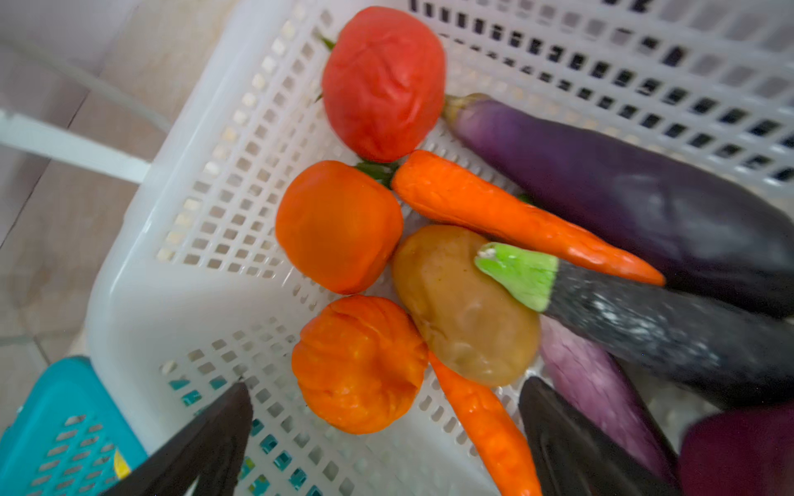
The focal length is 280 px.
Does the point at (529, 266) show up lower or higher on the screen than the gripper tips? higher
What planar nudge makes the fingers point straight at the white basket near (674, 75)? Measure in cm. 12.2 centimeters to the right and 9.1 centimeters up
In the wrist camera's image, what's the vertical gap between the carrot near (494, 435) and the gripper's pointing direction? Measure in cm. 6.4 centimeters down
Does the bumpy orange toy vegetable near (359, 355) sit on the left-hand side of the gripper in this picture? yep
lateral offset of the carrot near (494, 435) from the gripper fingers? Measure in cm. 5.8 centimeters to the right
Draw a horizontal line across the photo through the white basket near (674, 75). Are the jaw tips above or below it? below
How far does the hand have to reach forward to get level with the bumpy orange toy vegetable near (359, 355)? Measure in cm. about 3.0 centimeters
